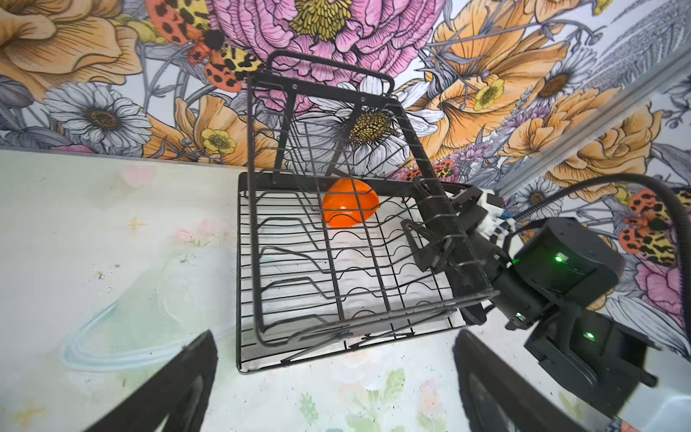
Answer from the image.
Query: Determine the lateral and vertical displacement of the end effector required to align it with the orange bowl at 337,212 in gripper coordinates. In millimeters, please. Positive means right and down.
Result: (6, 129)
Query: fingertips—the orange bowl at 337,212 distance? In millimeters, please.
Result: 379
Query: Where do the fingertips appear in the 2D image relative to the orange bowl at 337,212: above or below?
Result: below
